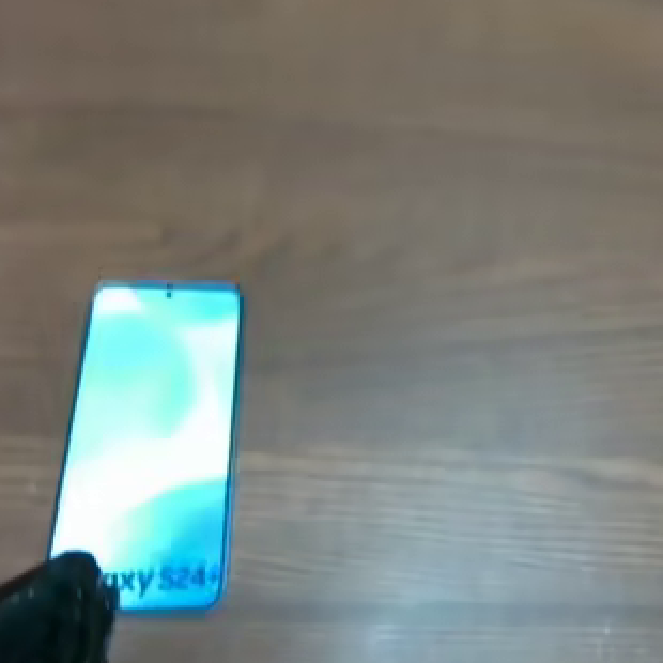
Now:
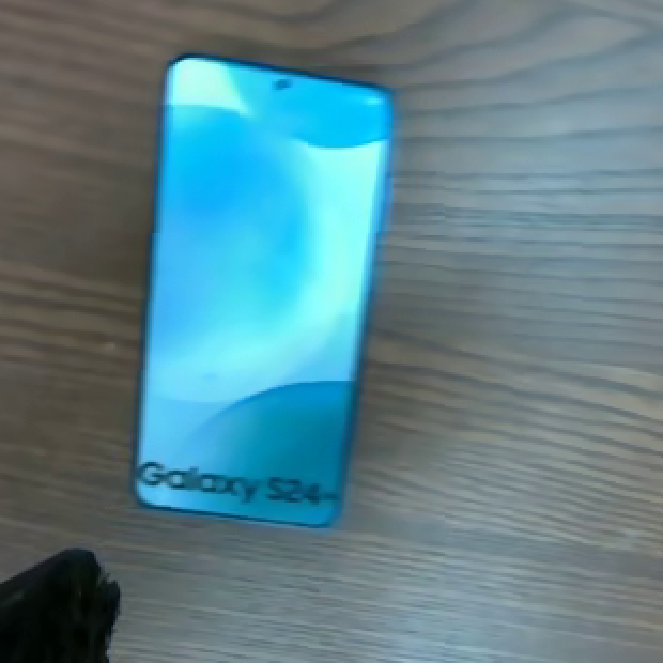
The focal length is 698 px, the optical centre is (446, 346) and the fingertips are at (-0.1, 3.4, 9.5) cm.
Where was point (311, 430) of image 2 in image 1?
[194, 523]
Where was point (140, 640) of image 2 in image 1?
out of view
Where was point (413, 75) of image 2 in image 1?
[263, 287]
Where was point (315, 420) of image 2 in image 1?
[198, 513]
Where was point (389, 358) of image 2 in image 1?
[255, 467]
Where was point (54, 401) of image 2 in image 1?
out of view
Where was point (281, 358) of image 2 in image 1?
[169, 468]
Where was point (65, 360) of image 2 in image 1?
out of view
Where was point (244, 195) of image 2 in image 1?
[144, 365]
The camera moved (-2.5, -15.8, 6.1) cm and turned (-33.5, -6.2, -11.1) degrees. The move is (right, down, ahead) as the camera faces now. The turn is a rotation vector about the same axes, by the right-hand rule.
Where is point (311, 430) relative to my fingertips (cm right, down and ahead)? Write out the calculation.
Match in image 1: (194, 523)
Lens distortion: small
Without the rotation = (194, 523) rotated by (33.5, 6.2, 11.1) degrees = (280, 58)
Disparity in y = 58 - 430 = -372 px
Pixels from centre = 58 - 346 = -288 px
Depth = (focal length * move down - pixels from centre * move ahead) / disparity = (698 * (-15.8) - (-288) * 6.1) / (-372) = (-11028.4 - (-1756.8)) / (-372) = -9271.6 / (-372) = 24.9 cm
Right of the camera = (x - centre x) * depth / focal length = (311 - 446) * 24.9 / 698 = -4.8 cm
Down from the camera = (y - centre y) * depth / focal length = (430 - 346) * 24.9 / 698 = 3.0 cm
From the fingertips = (right, down, depth) - fingertips = (-4.8, 3.0, 24.9) - (-0.1, 3.4, 9.5) = (-4.7, -0.4, 15.4) cm
Would the fingertips close on that exact spot? no
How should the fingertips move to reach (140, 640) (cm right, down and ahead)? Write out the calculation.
Match in image 1: out of view, so can't triangulate
Depth ≈ 27.3 cm
Right of the camera ≈ -12.1 cm
Down from the camera ≈ 11.7 cm
From the fingertips = (right, down, depth) - fingertips = (-12.1, 11.7, 27.3) - (-0.1, 3.4, 9.5) = (-12.0, 8.3, 17.8) cm
Would the fingertips close on that exact spot? no
